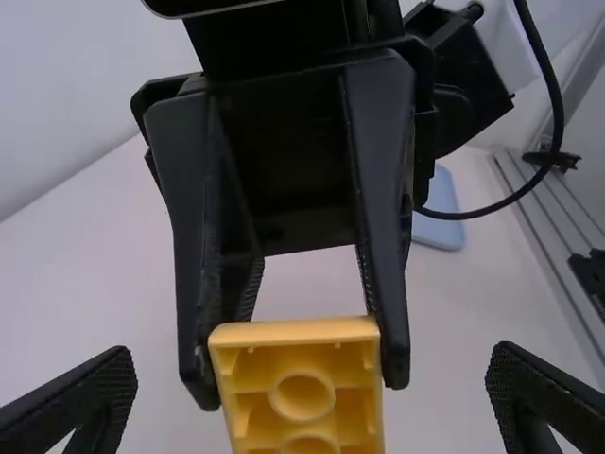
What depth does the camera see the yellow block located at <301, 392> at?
2.9 in
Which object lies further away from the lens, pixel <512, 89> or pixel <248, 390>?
Pixel <512, 89>
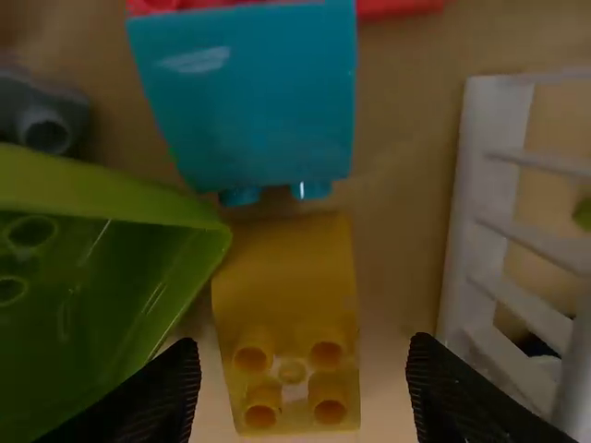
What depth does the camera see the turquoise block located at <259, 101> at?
2.3 in
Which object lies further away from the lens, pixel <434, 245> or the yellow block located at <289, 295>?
Pixel <434, 245>
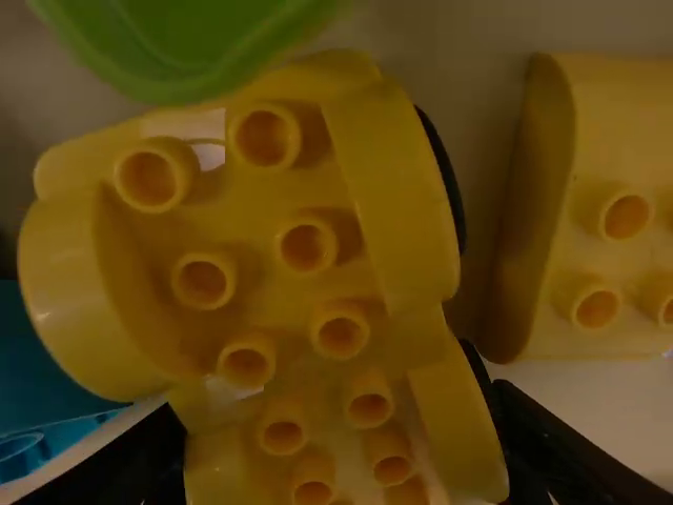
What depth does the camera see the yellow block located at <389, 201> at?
2.1 in
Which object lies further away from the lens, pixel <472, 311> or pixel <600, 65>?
Pixel <472, 311>
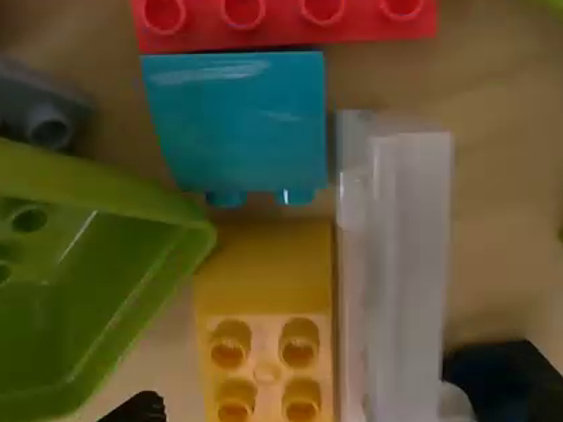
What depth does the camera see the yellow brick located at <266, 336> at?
4.7 in
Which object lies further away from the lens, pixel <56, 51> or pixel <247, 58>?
Pixel <56, 51>
